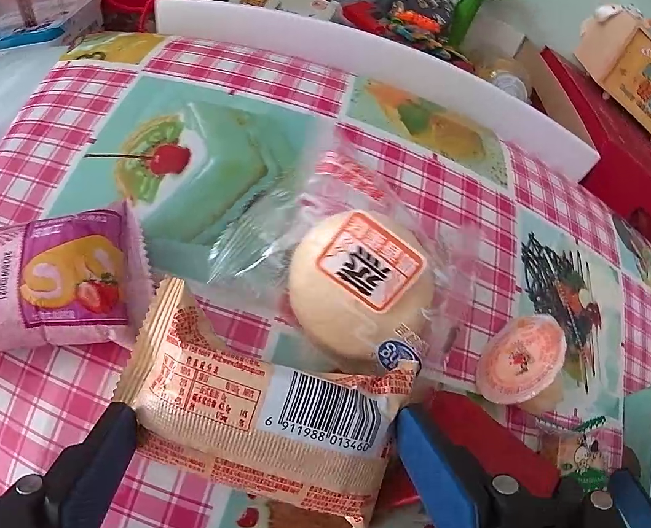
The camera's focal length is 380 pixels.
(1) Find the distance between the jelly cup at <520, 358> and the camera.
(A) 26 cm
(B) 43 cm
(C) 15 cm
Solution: (C)
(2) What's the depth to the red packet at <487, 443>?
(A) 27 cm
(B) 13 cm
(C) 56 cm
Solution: (B)
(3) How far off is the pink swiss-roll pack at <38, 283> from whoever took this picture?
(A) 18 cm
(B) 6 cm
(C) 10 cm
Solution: (C)
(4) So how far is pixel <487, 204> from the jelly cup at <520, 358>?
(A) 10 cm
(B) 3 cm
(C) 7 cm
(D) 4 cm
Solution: (A)
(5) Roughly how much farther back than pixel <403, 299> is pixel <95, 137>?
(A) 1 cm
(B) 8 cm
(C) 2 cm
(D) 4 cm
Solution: (D)
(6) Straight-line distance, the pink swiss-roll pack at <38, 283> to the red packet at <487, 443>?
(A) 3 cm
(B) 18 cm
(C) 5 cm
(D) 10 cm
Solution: (B)
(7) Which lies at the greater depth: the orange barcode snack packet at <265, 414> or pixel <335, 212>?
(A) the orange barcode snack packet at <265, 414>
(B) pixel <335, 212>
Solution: (B)
